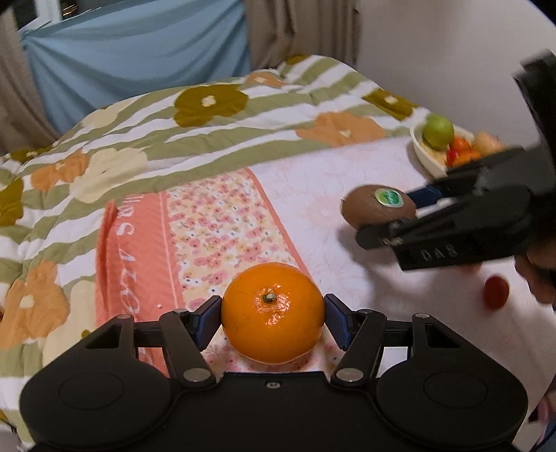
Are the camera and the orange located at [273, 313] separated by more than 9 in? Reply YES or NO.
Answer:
NO
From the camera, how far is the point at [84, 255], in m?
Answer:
It's about 0.487 m away.
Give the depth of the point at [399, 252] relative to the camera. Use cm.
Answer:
13.9 cm from the camera.
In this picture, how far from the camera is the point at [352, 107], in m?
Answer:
Depth: 0.771 m.
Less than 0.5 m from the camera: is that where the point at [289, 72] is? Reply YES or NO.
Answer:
NO
